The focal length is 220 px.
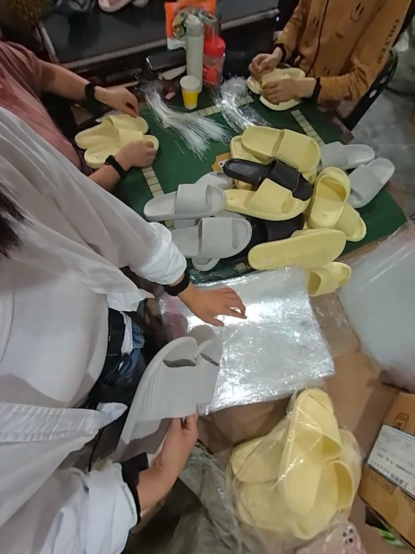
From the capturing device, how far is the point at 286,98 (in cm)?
86.3

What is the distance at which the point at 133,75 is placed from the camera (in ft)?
2.80

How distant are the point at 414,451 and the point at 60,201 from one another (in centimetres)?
79.8

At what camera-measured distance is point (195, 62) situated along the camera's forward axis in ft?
2.60

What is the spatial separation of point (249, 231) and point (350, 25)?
29.30 inches

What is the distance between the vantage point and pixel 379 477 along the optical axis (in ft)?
1.68

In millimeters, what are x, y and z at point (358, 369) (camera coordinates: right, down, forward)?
(426, 259, 629)

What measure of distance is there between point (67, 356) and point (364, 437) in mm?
751

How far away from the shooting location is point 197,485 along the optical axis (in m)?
0.54

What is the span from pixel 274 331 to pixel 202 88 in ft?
3.16

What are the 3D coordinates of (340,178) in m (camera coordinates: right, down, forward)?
(0.413, -0.304, 0.692)

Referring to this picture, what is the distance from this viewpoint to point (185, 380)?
0.53m

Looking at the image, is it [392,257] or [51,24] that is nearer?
[392,257]

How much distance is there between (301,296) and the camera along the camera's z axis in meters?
0.63

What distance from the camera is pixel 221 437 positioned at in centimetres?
57.7

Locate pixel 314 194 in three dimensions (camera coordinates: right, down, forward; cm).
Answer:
(32.4, -24.9, 67.7)

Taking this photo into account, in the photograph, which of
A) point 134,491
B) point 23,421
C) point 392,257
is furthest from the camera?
point 392,257

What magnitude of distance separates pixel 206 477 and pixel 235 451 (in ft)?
0.28

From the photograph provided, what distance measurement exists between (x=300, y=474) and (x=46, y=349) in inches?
22.33

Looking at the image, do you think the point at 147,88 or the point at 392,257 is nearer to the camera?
the point at 392,257

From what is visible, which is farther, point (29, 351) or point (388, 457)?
point (388, 457)

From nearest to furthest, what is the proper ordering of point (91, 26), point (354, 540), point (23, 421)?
point (23, 421), point (354, 540), point (91, 26)

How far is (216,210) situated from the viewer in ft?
2.10
